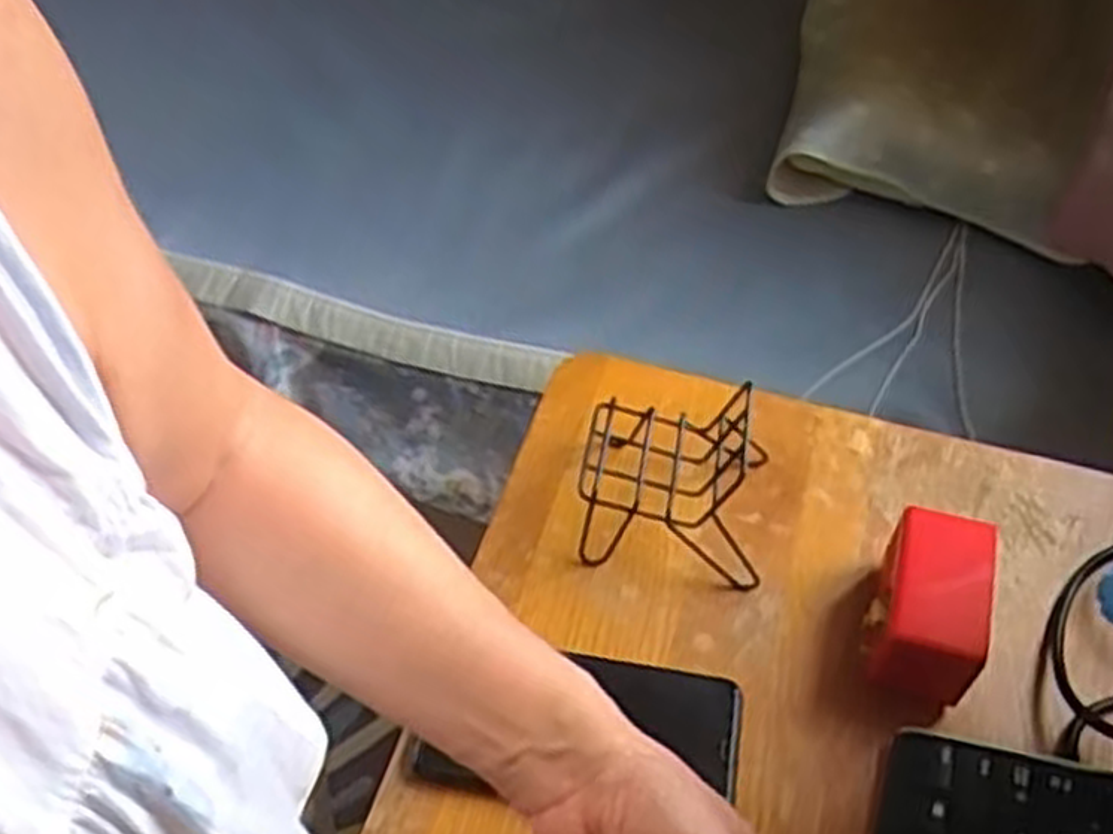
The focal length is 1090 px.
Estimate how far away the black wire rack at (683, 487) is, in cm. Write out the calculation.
Edge pixels: (744, 382), (743, 593)
True size ~ 11.8 cm
Size in the image = sqrt((744 - 743)**2 + (593 - 382)**2) = 211 px
Distance from the camera = focal length * true size / size in the image = 1090 * 11.8 / 211 = 61.0 cm
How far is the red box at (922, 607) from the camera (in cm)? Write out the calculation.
Edge pixels: (953, 513), (912, 700)
True size ~ 9.8 cm
Size in the image = sqrt((953 - 912)**2 + (700 - 513)**2) = 191 px
Distance from the camera = focal length * true size / size in the image = 1090 * 9.8 / 191 = 55.9 cm
